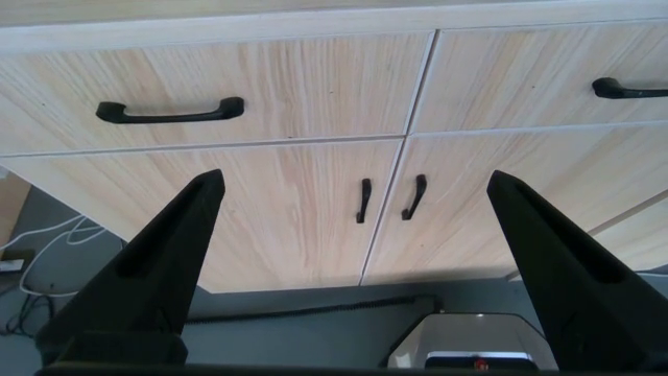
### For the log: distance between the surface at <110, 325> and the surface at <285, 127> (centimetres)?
29.5 cm

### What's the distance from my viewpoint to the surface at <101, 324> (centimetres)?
6.9 cm

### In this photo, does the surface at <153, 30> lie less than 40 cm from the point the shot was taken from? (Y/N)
Y

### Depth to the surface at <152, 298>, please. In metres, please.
0.078 m

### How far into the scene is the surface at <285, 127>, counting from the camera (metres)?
0.350 m

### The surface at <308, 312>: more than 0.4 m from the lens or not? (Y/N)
Y

